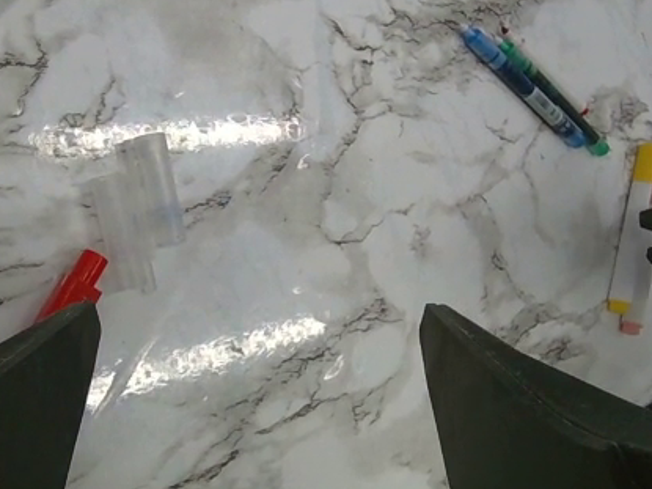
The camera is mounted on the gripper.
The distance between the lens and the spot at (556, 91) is 0.37 m.
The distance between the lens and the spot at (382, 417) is 0.29 m.
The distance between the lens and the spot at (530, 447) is 0.09 m.
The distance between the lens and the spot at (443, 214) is 0.32 m.
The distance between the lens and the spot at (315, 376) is 0.27 m.
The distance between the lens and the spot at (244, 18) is 0.25 m.
